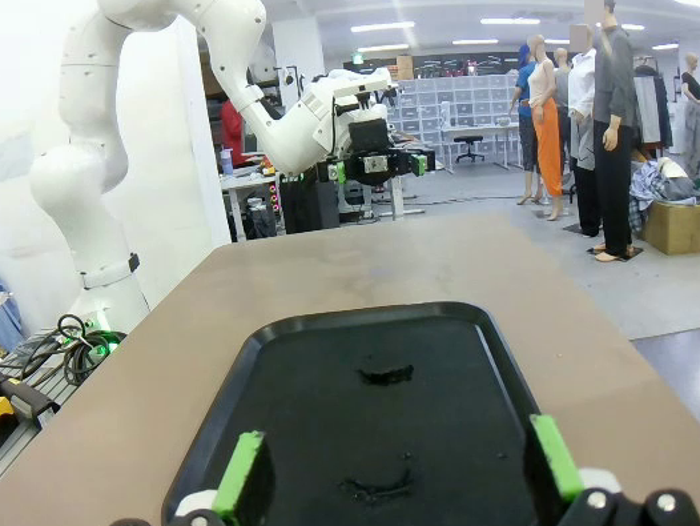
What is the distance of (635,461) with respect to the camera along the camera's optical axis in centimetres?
25.0

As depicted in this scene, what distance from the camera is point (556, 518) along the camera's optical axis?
3.53 inches

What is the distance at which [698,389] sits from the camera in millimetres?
1509

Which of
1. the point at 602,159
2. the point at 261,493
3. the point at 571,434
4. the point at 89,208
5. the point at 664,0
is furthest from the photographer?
the point at 664,0

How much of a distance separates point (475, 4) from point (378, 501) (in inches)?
227.77

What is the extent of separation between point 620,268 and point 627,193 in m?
0.535

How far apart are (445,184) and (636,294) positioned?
3.217 metres

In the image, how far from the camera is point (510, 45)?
16.735ft

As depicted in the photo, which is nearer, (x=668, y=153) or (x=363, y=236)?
(x=363, y=236)

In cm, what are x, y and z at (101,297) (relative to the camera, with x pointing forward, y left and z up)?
(80.1, 45.0, -5.9)

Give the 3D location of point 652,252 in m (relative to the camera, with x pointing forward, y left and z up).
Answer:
(2.897, -2.082, 0.093)

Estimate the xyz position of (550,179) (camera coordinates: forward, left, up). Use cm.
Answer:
(402.4, -177.3, 75.6)

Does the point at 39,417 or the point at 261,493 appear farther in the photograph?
the point at 39,417

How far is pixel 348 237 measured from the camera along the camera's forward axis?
0.876 m

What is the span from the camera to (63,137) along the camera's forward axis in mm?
1803

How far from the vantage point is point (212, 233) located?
193.7 centimetres

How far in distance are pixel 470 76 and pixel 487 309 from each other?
5.373 meters

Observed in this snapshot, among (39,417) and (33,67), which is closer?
(39,417)

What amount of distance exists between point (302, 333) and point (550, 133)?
401.1cm

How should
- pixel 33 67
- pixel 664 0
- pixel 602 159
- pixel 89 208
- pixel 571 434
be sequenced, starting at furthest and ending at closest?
1. pixel 664 0
2. pixel 602 159
3. pixel 33 67
4. pixel 89 208
5. pixel 571 434

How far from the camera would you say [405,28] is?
5.065 metres

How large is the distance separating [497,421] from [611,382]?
10.1 cm

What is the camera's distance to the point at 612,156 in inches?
110.56
